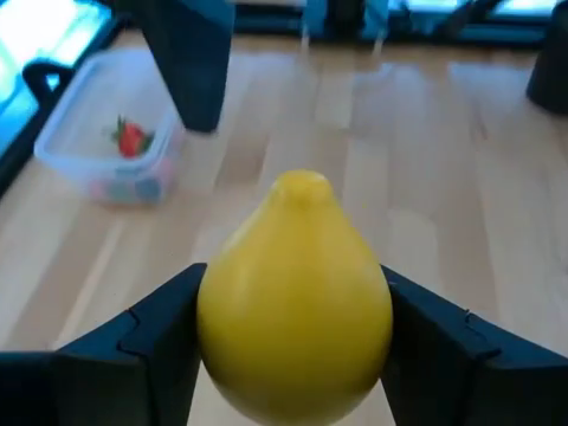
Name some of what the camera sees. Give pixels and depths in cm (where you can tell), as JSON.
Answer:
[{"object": "clear tupperware", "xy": [108, 147]}, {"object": "red strawberry", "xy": [131, 136], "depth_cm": 42.6}, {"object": "yellow lemon", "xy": [295, 284], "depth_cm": 7.4}]

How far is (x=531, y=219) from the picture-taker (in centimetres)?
39.7

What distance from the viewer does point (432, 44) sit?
572mm

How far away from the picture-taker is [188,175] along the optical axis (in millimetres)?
429

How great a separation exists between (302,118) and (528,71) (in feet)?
1.035

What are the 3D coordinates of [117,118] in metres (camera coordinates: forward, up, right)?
(0.427, 0.108, -0.192)

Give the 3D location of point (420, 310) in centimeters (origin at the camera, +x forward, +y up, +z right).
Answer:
(7.7, -1.9, 2.7)

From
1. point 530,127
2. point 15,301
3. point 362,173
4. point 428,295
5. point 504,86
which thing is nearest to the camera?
point 428,295

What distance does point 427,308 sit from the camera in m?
0.079

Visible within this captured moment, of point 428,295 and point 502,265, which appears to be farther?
point 502,265

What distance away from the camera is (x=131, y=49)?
577mm

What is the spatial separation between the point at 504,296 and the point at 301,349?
1.102ft

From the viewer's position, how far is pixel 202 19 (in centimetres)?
13.4

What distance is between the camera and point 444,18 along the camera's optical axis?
1.815ft

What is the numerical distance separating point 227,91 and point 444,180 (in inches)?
11.59

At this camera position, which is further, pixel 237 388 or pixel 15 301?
pixel 15 301

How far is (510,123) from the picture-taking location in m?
0.478

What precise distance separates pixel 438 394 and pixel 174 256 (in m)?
0.325
